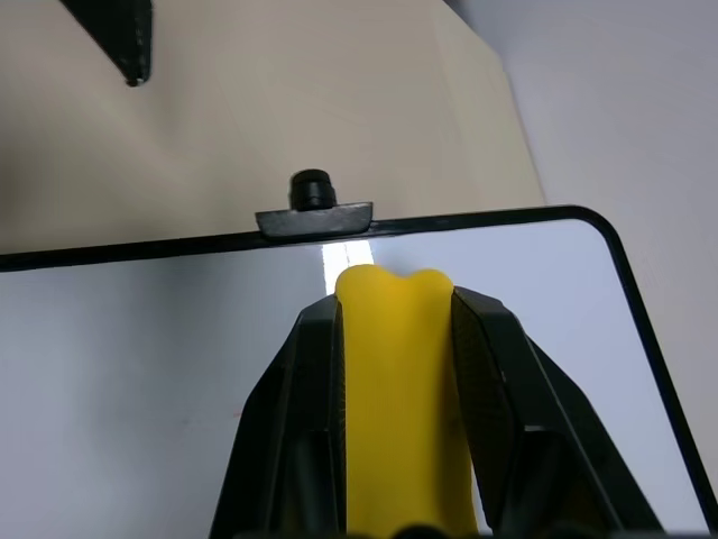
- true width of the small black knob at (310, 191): 1.1cm
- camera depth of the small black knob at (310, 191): 11.4cm
